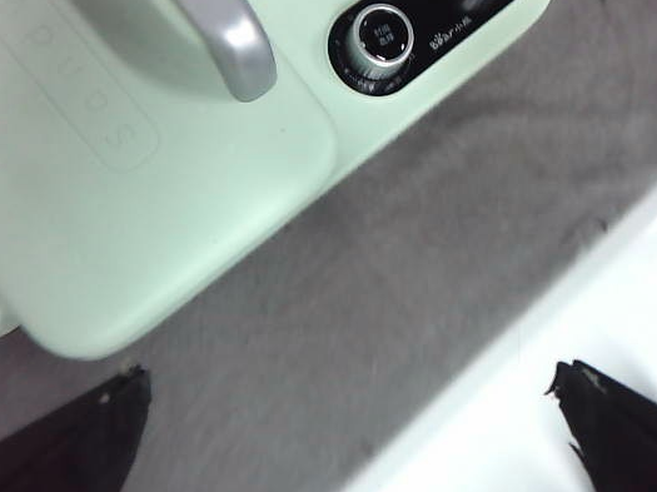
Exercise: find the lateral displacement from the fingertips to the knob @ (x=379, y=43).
Right 1.1 cm
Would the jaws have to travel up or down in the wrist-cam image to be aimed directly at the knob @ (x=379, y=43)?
Up
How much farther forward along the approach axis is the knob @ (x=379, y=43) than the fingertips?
~20.6 cm
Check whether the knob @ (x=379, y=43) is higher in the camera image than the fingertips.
Yes
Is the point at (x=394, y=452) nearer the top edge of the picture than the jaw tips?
No
